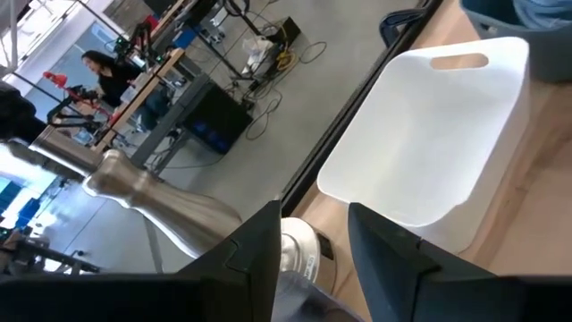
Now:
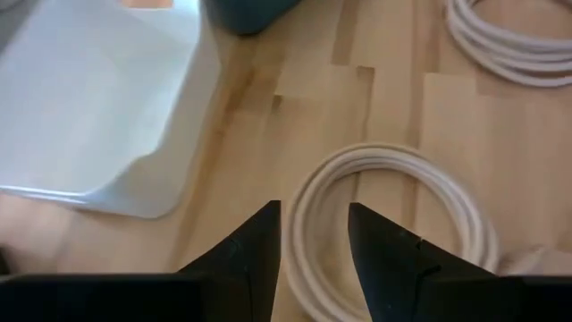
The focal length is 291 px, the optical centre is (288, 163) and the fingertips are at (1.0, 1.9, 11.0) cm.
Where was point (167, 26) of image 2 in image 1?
[475, 82]
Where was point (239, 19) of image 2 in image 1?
[557, 67]
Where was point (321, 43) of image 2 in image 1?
out of view
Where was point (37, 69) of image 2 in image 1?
[371, 122]
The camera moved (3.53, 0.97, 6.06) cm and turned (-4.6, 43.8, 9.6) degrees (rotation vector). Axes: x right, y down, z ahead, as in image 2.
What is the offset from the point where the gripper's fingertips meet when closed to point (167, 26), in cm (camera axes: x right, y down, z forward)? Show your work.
Same point in image 1: (475, 82)
Lens distortion: small
Corrected for the turn = (475, 82) rotated by (4.6, -43.8, -9.6) degrees = (217, 59)
Parallax in x = 217 - 167 = 50 px
Pixels from centre = 217 - 288 = -71 px
Depth = (focal length * move right - pixels from centre * move ahead) / parallax = (291 * 3.53 - (-71) * 6.06) / 50 = (1027.23 - (-430.26)) / 50 = 1457.49 / 50 = 29.1 cm
Right of the camera ≈ -12.3 cm
Down from the camera ≈ -13.9 cm
From the fingertips = (right, down, depth) - fingertips = (-12.3, -13.9, 29.1) - (1.0, 1.9, 11.0) = (-13.3, -15.8, 18.1) cm
Would closing now pinch that exact spot? no
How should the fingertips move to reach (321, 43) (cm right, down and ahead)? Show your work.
Same point in image 1: out of view, so can't triangulate
Depth ≈ 29.4 cm
Right of the camera = (x - centre x) * depth / focal length = (321 - 288) * 29.4 / 291 = 3.3 cm
Down from the camera = (y - centre y) * depth / focal length = (43 - 163) * 29.4 / 291 = -12.1 cm
From the fingertips = (right, down, depth) - fingertips = (3.3, -12.1, 29.4) - (1.0, 1.9, 11.0) = (2.3, -14.0, 18.4) cm
Would closing now pinch that exact spot? no
